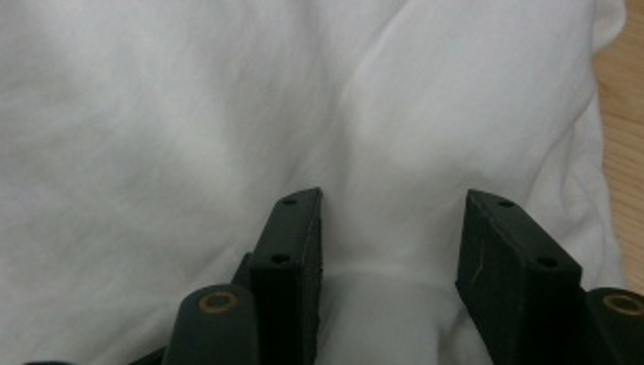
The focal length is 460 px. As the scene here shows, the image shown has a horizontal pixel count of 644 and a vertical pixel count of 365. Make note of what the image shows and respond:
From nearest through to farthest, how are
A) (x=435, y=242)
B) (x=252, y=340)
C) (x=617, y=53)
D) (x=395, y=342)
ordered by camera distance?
(x=252, y=340)
(x=395, y=342)
(x=435, y=242)
(x=617, y=53)

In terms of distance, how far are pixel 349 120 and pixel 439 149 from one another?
2.9cm

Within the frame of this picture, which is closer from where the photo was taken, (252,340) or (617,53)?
(252,340)

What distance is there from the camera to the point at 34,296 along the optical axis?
0.113 metres

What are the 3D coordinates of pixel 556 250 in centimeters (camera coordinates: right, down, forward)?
(4.0, 1.2, 7.4)

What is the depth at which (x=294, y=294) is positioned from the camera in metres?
0.075

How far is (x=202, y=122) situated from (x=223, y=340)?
89 mm

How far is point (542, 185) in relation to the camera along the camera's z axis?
133 millimetres

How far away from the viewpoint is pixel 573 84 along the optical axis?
0.140 meters

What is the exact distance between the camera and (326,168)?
13.5 centimetres

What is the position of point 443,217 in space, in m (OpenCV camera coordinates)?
(0.033, 0.010, 0.123)

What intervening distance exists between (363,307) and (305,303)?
2.9 cm

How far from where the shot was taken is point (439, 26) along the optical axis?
0.144 metres

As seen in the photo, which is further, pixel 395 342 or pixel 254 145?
pixel 254 145

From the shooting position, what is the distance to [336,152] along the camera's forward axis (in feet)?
0.450

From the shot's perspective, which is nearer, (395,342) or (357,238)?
(395,342)

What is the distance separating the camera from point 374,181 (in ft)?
0.428

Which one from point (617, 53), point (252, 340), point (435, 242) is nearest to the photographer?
point (252, 340)

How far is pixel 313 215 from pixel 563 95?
93 mm

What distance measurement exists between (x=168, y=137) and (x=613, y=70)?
0.171 meters

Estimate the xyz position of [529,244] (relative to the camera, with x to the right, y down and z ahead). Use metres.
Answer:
(0.036, 0.011, 0.077)

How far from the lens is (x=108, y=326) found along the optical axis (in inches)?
4.14
